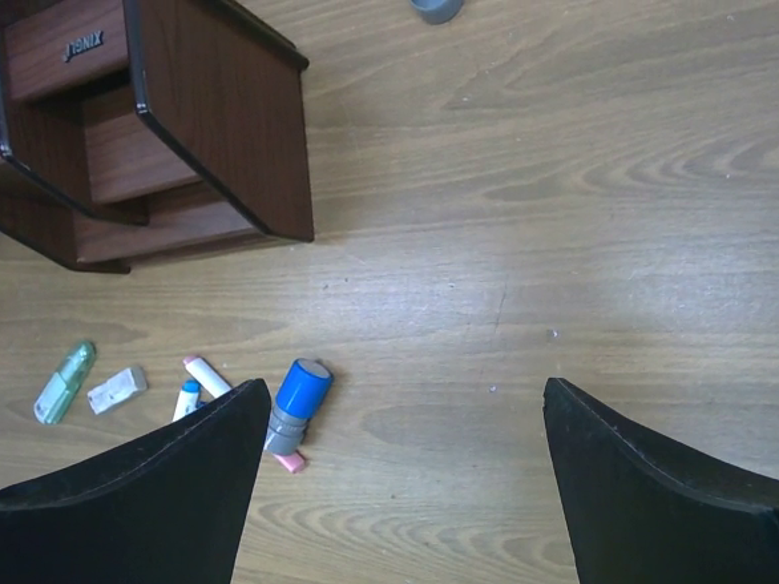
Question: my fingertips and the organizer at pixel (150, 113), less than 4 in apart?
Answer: no

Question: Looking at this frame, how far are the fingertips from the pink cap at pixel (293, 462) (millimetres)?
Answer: 237

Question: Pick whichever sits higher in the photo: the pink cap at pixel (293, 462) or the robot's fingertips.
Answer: the robot's fingertips

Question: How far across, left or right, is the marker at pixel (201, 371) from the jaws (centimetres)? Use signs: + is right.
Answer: -15.9

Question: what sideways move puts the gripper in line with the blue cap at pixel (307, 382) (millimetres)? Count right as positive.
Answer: -68

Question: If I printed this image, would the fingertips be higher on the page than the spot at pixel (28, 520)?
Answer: yes

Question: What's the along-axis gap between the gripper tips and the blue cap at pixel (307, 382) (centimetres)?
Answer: 10.5

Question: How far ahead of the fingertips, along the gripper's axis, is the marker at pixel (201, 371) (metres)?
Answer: 0.141

